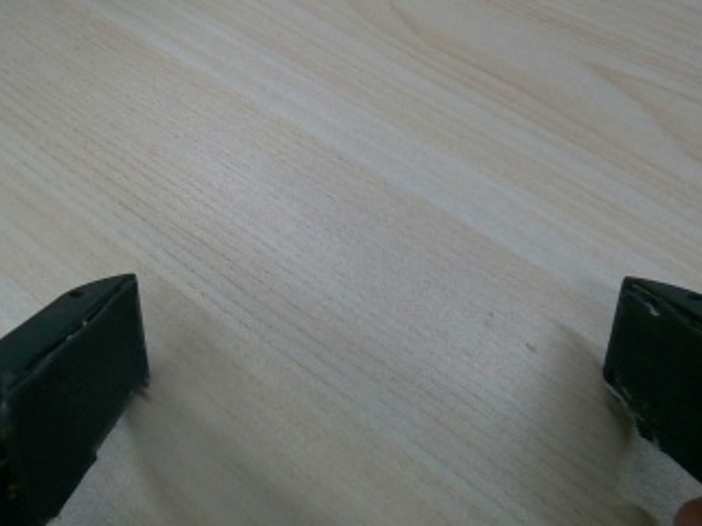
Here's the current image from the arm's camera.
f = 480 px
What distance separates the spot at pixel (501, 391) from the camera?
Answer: About 118 mm
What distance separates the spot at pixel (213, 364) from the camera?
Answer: About 119 mm
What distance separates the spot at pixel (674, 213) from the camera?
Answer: About 139 mm
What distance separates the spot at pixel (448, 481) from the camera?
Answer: About 110 mm
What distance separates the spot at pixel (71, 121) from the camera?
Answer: About 149 mm
